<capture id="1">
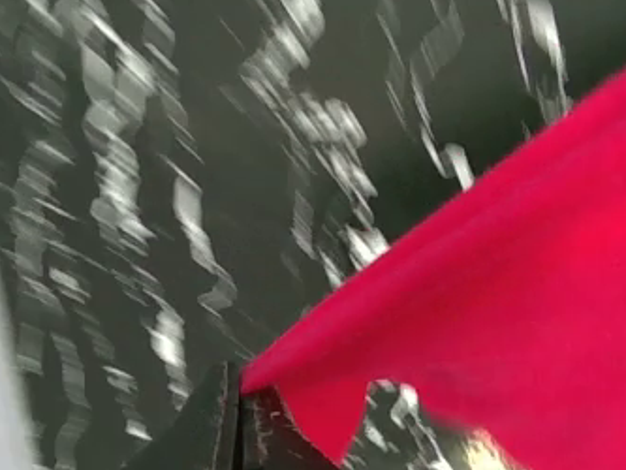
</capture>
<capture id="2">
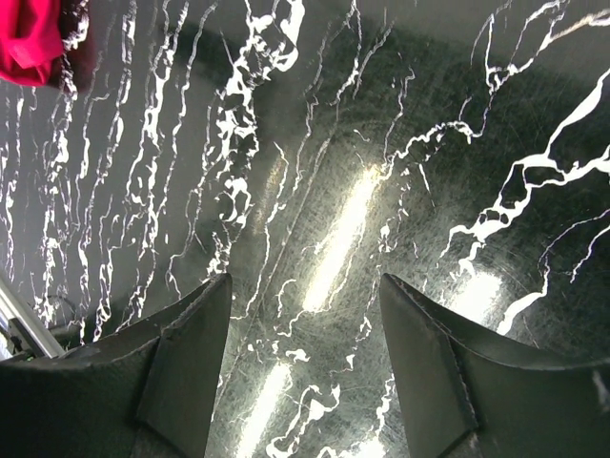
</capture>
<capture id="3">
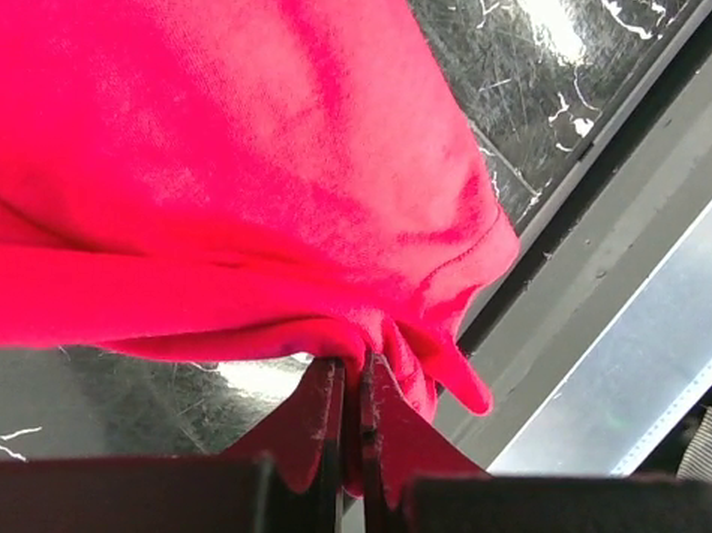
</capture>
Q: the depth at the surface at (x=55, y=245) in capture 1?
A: Roughly 42.4 centimeters
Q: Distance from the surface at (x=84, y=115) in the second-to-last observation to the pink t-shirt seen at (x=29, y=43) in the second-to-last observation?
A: Roughly 9.2 centimeters
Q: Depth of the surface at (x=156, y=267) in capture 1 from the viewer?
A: Roughly 39.5 centimeters
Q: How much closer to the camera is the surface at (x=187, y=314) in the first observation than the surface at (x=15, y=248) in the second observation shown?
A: 21.8 centimeters
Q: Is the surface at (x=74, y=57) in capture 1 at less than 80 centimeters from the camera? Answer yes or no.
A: Yes
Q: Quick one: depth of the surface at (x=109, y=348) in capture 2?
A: Roughly 7.7 centimeters
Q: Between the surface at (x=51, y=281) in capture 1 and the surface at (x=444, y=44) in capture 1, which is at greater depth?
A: The surface at (x=51, y=281) in capture 1
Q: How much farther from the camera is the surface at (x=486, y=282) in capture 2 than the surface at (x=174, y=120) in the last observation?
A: 9.6 centimeters
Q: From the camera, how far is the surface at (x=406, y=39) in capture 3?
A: Roughly 15.4 centimeters
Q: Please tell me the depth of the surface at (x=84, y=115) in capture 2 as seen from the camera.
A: Roughly 43.8 centimeters
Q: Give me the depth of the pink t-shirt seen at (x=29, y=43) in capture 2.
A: Roughly 41.6 centimeters
